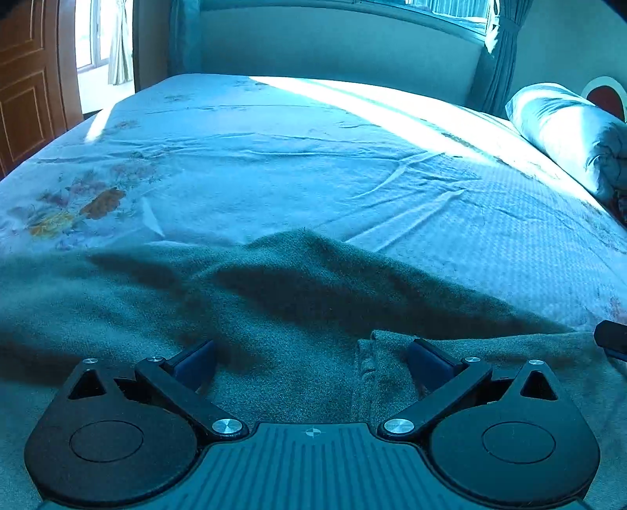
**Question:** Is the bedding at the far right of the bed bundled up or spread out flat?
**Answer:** It is bundled up in a heap.

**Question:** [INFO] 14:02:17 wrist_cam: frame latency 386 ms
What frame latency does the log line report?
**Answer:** 386 ms

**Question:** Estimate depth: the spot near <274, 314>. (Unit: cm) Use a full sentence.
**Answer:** Seen from the camera, the spot near <274, 314> lies at a depth of 15.4 cm.

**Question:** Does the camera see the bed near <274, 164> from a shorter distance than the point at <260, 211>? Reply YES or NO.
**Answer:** NO

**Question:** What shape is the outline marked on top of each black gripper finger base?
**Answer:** A circle

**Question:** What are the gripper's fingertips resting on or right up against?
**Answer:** A teal, fuzzy-looking cloth

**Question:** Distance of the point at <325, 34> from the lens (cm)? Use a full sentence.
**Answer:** The image puts the point at <325, 34> at a depth of 112.0 cm.

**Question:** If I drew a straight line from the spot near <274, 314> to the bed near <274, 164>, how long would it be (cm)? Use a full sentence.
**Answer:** The real-world distance between the spot near <274, 314> and the bed near <274, 164> is approximately 21.9 cm.

